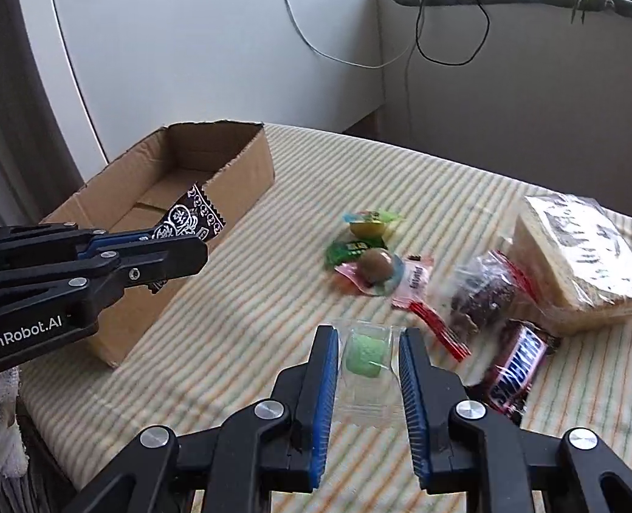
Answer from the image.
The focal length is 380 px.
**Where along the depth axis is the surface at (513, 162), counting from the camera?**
0.673 m

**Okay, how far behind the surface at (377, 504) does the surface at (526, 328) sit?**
0.041 m

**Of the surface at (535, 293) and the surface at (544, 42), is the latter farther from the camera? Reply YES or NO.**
YES

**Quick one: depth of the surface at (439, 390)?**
0.085 m

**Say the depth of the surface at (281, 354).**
0.238 m

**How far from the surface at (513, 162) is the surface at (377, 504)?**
0.711 m

